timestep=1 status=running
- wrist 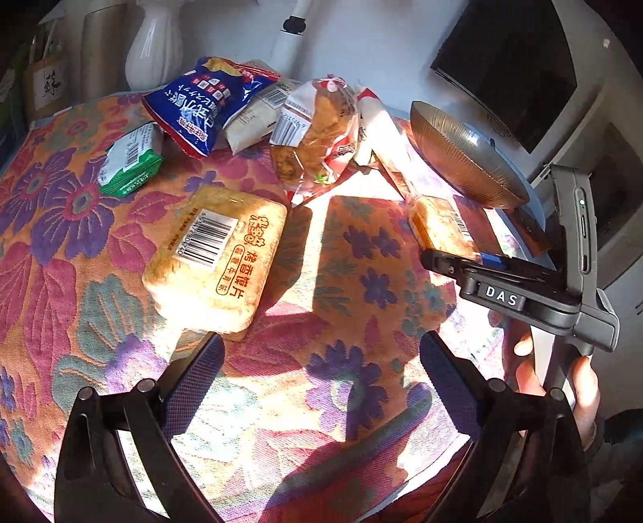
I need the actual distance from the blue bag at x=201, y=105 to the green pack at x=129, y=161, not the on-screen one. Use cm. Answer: 7.0 cm.
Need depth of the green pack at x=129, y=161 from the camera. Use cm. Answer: 12.4 cm.
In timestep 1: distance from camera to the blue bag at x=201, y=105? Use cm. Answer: 14.6 cm.
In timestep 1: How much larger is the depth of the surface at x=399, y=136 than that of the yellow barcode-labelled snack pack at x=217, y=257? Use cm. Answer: 9.2 cm.
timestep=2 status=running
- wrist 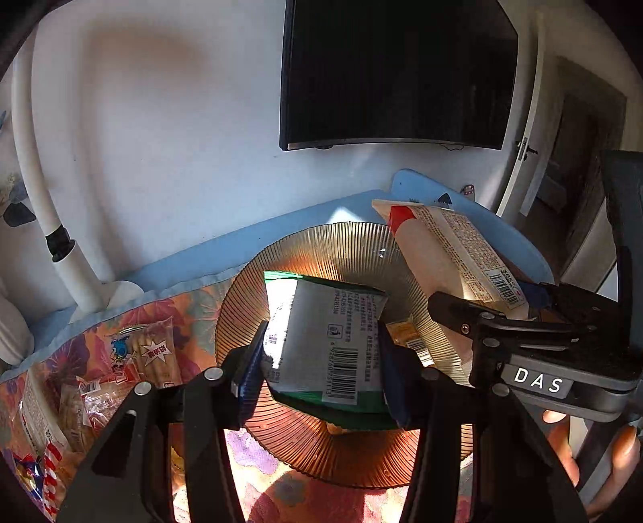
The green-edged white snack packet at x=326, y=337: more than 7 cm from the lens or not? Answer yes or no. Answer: Yes.
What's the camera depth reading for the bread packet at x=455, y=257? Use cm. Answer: 14.8 cm.
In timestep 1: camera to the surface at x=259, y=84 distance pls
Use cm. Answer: 17.3 cm.
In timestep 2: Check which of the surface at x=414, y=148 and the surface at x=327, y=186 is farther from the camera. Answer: The surface at x=414, y=148.
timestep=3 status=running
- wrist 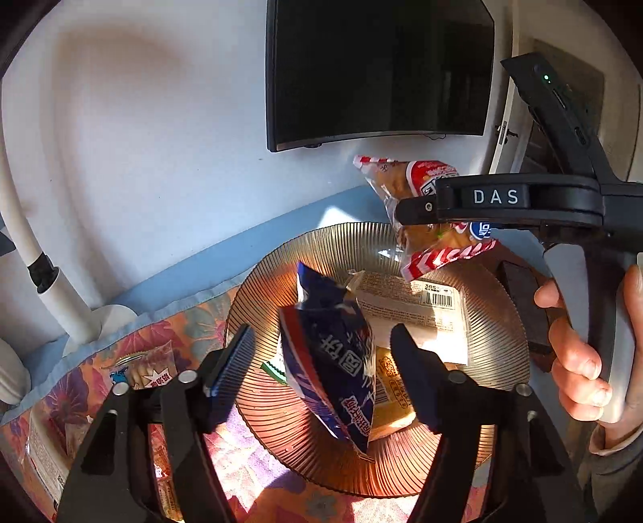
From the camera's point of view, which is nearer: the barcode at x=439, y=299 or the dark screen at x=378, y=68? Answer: The barcode.
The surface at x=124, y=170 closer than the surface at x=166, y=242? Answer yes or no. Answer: Yes.
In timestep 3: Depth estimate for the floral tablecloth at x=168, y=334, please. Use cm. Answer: 23.0 cm.
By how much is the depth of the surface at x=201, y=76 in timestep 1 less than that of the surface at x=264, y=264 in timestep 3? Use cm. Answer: 9.3 cm.
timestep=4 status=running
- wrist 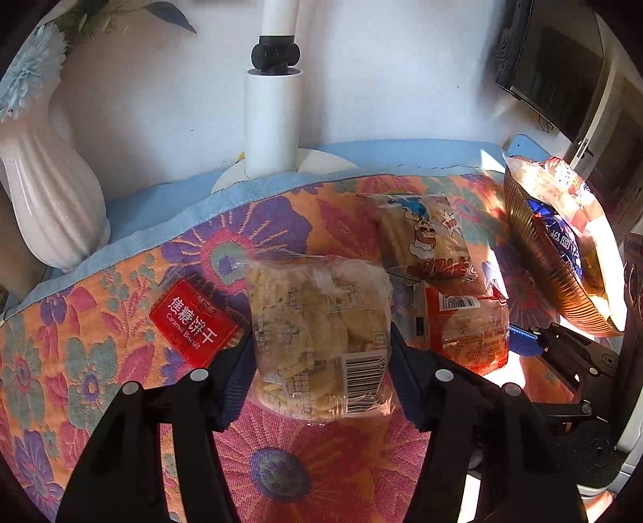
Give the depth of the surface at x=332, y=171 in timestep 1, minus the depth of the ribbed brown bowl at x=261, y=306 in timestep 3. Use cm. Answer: -3.0 cm.
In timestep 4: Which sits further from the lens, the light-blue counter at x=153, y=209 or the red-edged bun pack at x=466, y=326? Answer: The light-blue counter.
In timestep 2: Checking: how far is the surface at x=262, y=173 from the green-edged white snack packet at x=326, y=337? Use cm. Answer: 34.9 cm.
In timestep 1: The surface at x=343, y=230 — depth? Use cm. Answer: 19.8 cm.
